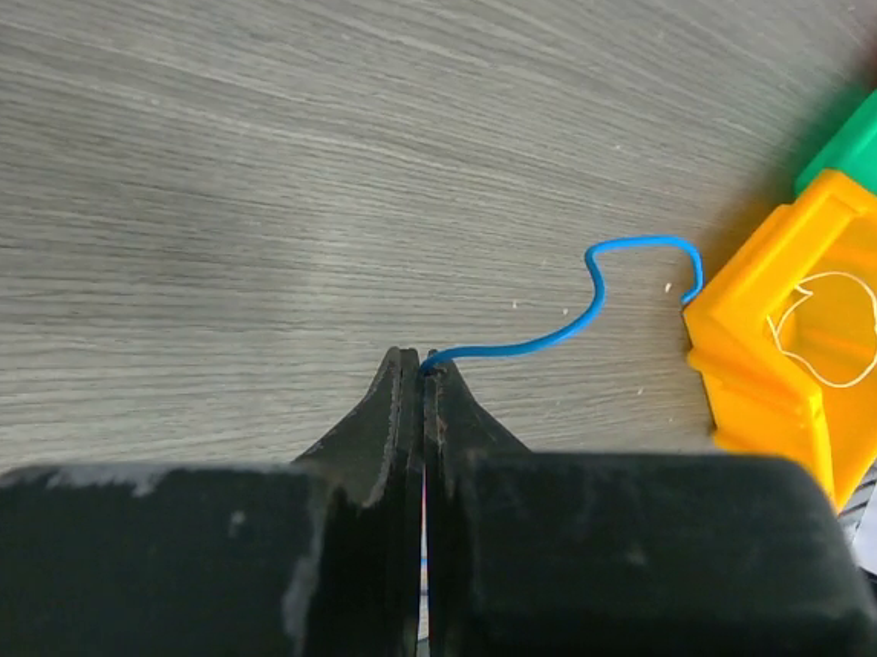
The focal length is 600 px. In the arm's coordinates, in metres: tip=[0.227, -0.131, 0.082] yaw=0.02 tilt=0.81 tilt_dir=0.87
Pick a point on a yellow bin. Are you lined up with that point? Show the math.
Yellow bin: at (805, 328)
Going straight down, the gripper lands at: (305, 297)
Offset right in the picture ~ 0.373 m
Offset up in the picture ~ -0.086 m
Picture right, in the arm's axes = (cos(yaw), sin(yaw)) = (cos(0.02), sin(0.02)) = (1.000, 0.020)
Picture up, in the arm's axes = (-sin(yaw), cos(yaw)) = (-0.020, 1.000)
Move = offset right * picture right + offset up * picture up = 0.373 * (1.000, 0.020) + (-0.086) * (-0.020, 1.000) = (0.375, -0.079) m
Target = tip + move = (0.227, -0.131) + (0.375, -0.079) = (0.602, -0.210) m
Distance to move = sqrt(0.375**2 + (-0.079)**2) = 0.383 m
Lined up (within 0.02 m)? 0.383 >= 0.02, so no
